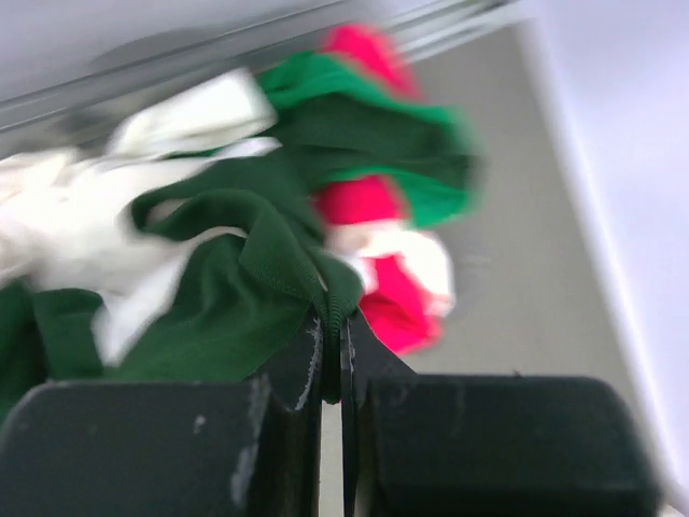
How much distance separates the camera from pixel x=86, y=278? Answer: approx. 29.6cm
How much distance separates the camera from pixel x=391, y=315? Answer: approx. 37.7cm
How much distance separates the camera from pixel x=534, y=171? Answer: approx. 60.0cm
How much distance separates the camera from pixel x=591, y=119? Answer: approx. 56.8cm
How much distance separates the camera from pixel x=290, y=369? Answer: approx. 8.6cm
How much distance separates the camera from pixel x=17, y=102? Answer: approx. 28.7cm
